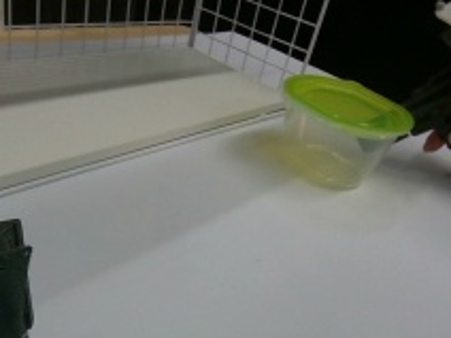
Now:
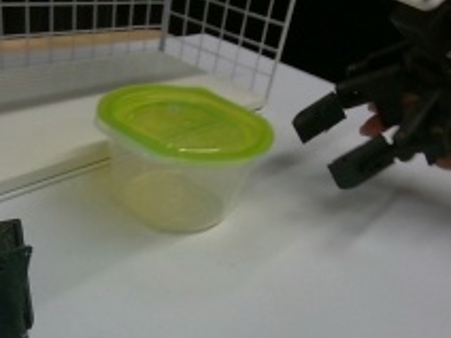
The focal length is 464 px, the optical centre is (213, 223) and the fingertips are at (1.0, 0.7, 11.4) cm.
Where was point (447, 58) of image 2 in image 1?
out of view
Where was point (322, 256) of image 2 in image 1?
[351, 251]
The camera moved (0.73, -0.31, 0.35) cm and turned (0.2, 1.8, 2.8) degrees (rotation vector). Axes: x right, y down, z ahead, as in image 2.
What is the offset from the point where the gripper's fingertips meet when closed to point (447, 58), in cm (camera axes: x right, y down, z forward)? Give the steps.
Match in image 1: out of view, so can't triangulate
Depth by eye ≈ 29.8 cm
Right of the camera ≈ 15.2 cm
Down from the camera ≈ -10.7 cm
Offset = (right, down, depth) - fingertips = (15.2, -10.7, 29.8) - (1.0, 0.7, 11.4) = (14.2, -11.4, 18.4) cm
Between the fingers? no
